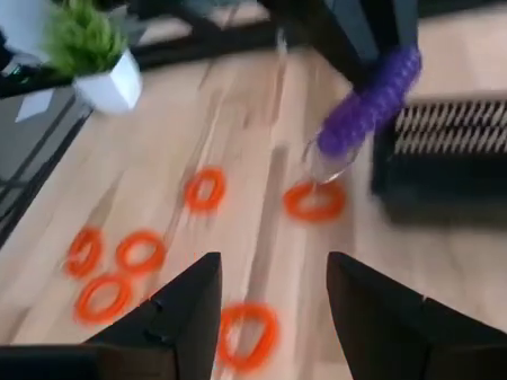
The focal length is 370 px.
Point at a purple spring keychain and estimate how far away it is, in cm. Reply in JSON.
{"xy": [367, 108], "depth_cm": 10.8}
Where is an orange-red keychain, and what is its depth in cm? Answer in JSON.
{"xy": [247, 310], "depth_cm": 29.5}
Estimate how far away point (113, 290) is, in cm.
34.6
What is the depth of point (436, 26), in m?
0.485
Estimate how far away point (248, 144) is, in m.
0.432
